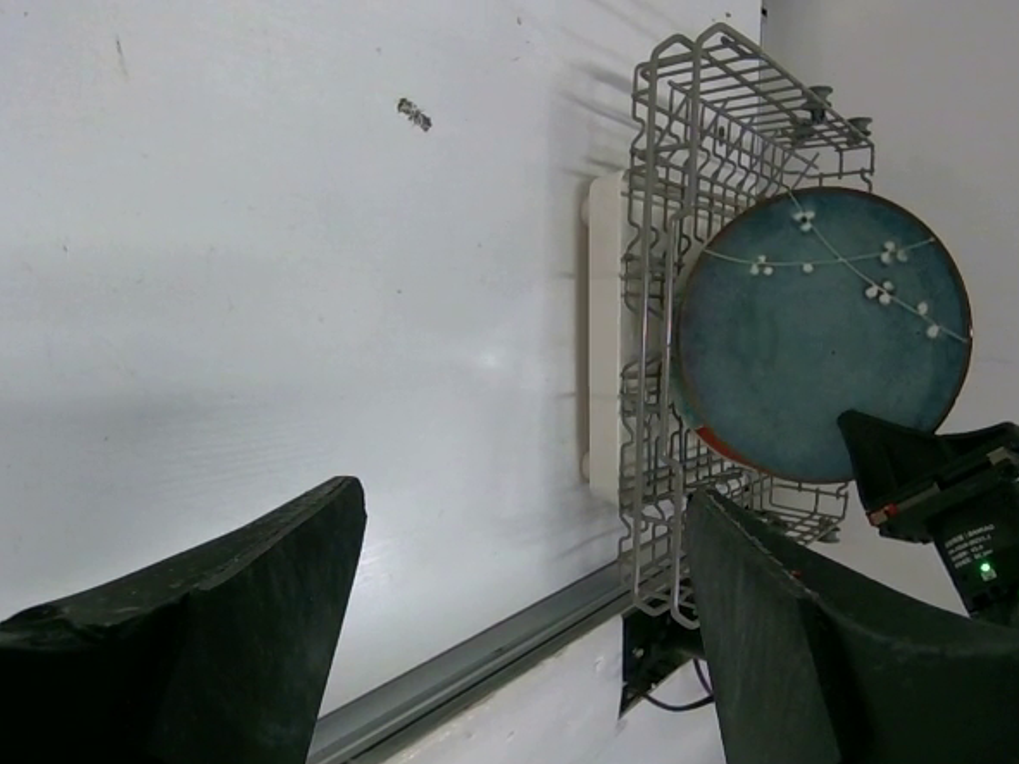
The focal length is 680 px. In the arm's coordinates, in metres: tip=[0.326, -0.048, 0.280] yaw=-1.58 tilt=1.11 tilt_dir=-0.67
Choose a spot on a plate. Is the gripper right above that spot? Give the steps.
Plate: at (821, 309)
Going straight down, the gripper lands at: (101, 416)
Offset right in the picture ≈ 0.403 m
Offset up in the picture ≈ 0.066 m
Picture right, in the arm's axes = (cos(yaw), sin(yaw)) = (cos(-1.58), sin(-1.58)) = (-0.009, -1.000)
Picture up, in the arm's axes = (-sin(yaw), cos(yaw)) = (1.000, -0.009)
Move = offset right * picture right + offset up * picture up = 0.403 * (-0.009, -1.000) + 0.066 * (1.000, -0.009) = (0.062, -0.404) m
Goal = tip + move = (0.326, -0.048) + (0.062, -0.404) = (0.388, -0.452) m
Distance to move = sqrt(0.062^2 + (-0.404)^2) = 0.409 m
Lined up (within 0.02 m)? 0.409 >= 0.02, so no
